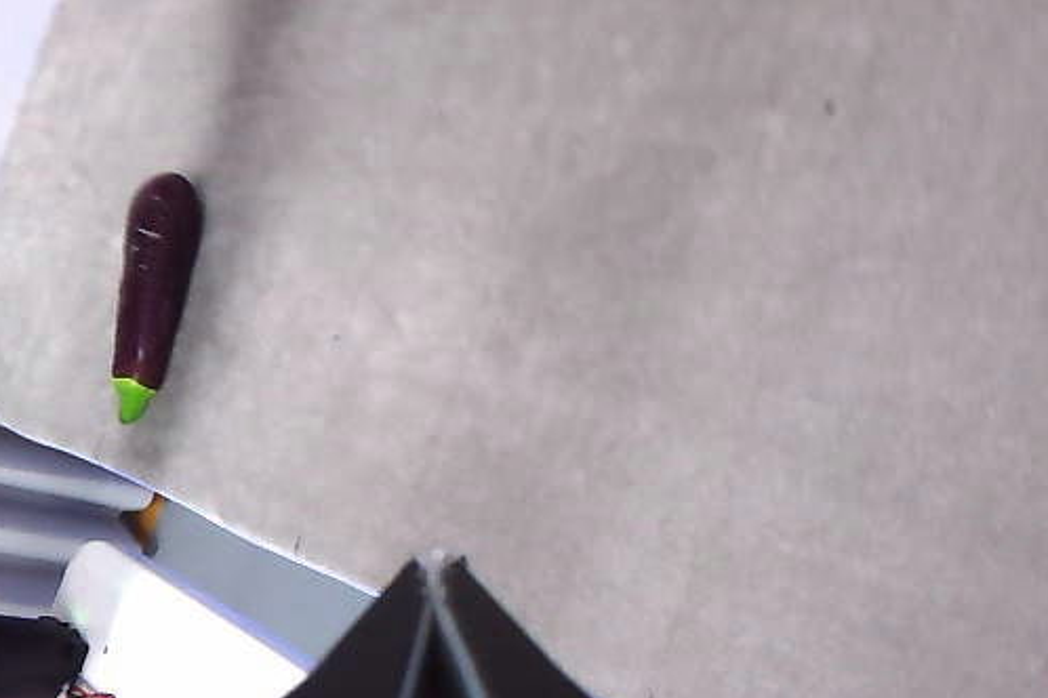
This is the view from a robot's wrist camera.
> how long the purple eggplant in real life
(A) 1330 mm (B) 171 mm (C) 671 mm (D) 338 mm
B
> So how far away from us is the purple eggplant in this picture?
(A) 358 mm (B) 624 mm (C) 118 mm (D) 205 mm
B
